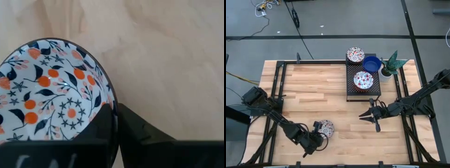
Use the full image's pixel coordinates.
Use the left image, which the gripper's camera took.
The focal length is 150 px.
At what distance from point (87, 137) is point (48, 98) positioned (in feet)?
0.317

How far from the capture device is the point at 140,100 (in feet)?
0.501

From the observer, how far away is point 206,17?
0.514ft

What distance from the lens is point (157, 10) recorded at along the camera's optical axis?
0.167 meters

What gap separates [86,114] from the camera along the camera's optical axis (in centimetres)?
13.4

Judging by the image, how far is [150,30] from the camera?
6.47 inches

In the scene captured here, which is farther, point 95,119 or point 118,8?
point 118,8

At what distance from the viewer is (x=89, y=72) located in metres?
0.126

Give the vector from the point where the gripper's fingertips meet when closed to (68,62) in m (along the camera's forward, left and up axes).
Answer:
(0.018, 0.040, 0.038)

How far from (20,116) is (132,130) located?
0.381 feet

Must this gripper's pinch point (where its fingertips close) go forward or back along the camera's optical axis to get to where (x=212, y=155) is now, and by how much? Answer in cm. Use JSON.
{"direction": "back", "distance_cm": 7.4}

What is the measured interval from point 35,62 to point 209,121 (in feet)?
0.535

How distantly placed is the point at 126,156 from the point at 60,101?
86mm

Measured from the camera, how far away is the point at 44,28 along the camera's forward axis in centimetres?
18.9

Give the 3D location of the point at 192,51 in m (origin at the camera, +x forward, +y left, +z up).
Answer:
(0.153, -0.078, 0.032)

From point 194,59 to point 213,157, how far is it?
0.134 metres

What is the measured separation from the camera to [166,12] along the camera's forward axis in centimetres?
16.5

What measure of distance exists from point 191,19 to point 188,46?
0.096 ft

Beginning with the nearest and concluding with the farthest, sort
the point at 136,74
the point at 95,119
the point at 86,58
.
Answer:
1. the point at 95,119
2. the point at 86,58
3. the point at 136,74

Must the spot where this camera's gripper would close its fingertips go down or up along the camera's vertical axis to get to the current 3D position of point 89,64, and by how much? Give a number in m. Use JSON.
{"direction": "up", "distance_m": 0.035}

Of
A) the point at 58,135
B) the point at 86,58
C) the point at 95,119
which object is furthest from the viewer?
the point at 58,135

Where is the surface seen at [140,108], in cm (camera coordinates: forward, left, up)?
(15.1, -2.8, -2.4)

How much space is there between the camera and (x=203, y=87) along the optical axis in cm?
14.6

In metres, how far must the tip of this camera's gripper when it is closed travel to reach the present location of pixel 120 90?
0.050

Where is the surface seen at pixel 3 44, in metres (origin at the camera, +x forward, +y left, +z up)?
(0.196, 0.149, 0.055)

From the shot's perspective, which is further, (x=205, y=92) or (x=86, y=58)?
(x=205, y=92)
